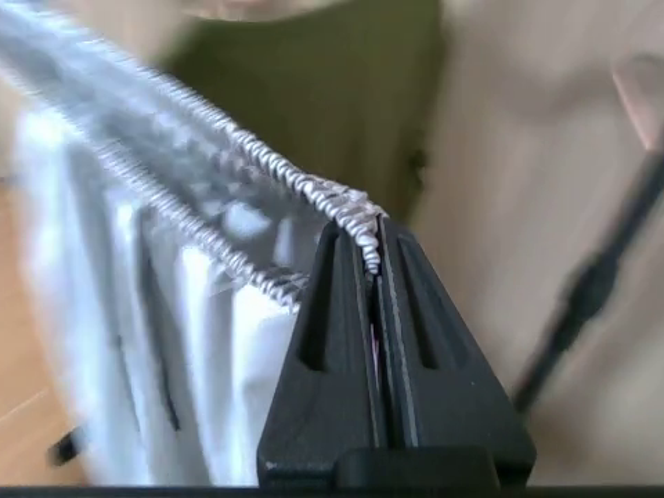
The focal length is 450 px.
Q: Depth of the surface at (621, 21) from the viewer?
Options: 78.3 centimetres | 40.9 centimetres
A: 40.9 centimetres
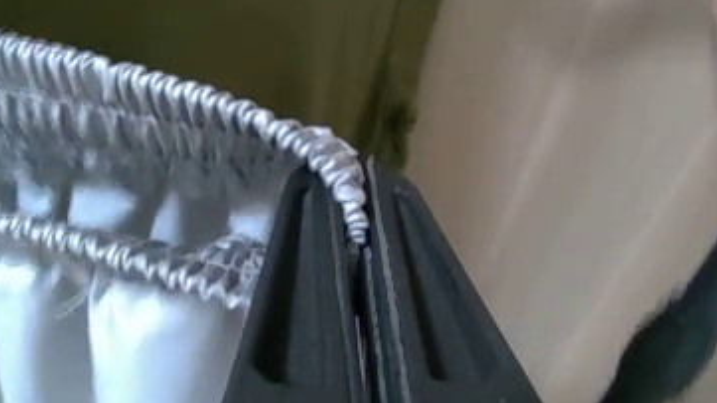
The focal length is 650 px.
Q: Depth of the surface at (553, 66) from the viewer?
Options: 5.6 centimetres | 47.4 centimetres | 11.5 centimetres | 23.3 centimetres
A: 47.4 centimetres
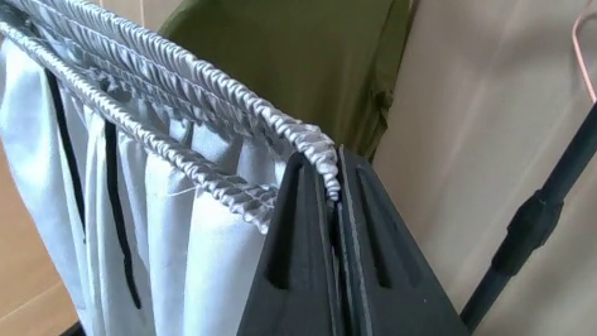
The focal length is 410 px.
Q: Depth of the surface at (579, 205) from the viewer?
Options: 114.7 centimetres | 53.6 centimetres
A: 53.6 centimetres
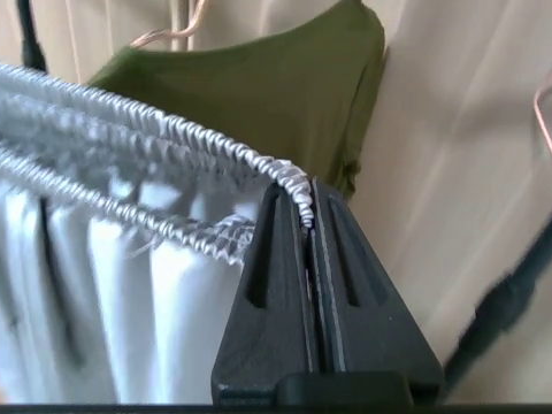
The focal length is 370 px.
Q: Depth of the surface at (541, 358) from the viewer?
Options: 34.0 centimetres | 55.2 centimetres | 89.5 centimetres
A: 55.2 centimetres
